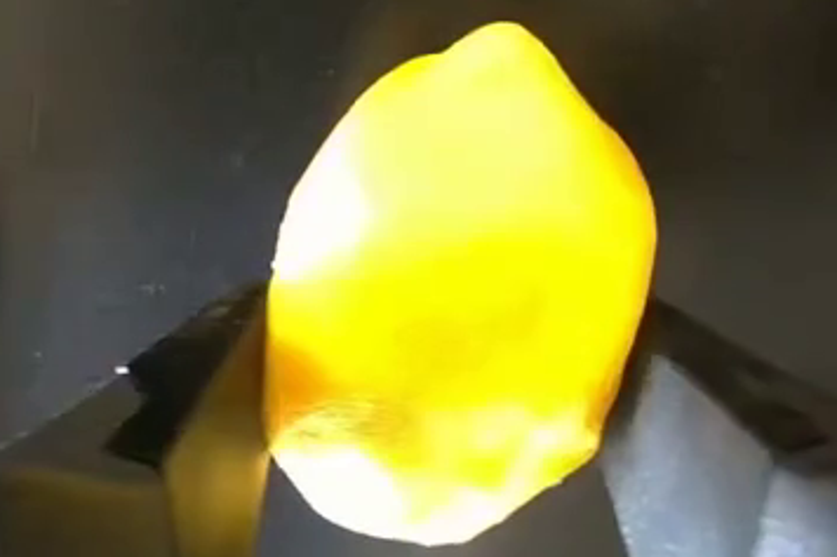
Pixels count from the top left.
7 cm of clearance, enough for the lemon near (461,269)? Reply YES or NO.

YES.

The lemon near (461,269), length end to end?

6.1 cm.

